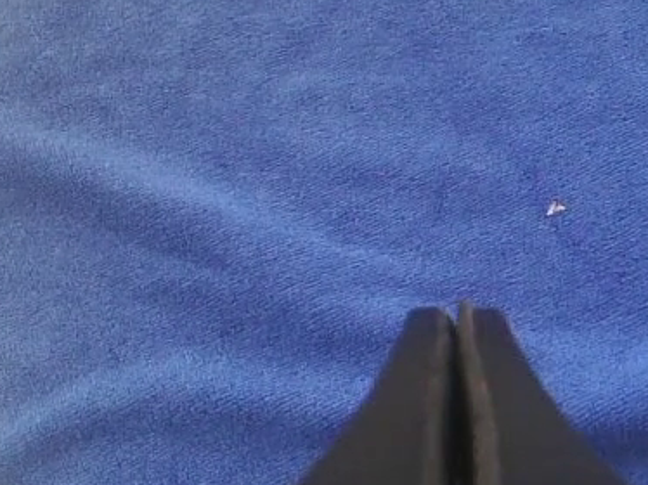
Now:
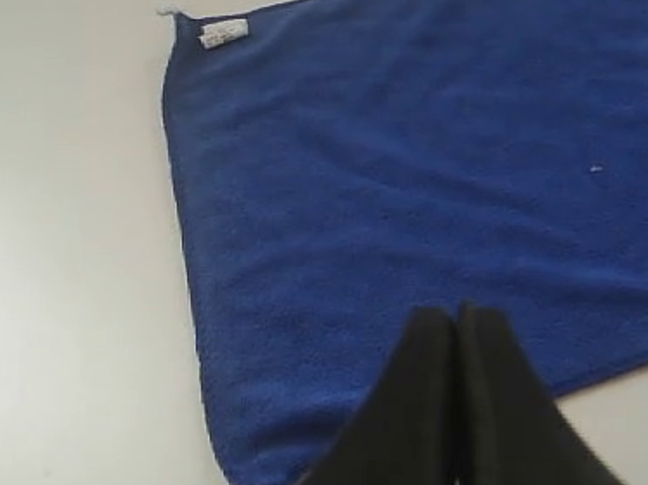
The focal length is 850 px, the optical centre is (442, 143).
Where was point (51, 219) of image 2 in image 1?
out of view
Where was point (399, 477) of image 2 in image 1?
on the gripper
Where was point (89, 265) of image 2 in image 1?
out of view
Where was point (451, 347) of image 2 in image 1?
on the gripper
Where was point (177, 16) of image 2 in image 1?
out of view
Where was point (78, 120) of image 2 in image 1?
out of view
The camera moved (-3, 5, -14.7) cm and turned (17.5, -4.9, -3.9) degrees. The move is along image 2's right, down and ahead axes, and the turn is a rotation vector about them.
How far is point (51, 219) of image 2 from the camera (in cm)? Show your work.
In image 1: out of view, so can't triangulate
Estimated depth: about 43.1 cm
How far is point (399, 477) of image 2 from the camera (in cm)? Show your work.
In image 1: it moves with the camera, so can't triangulate
Estimated depth: about 7.6 cm
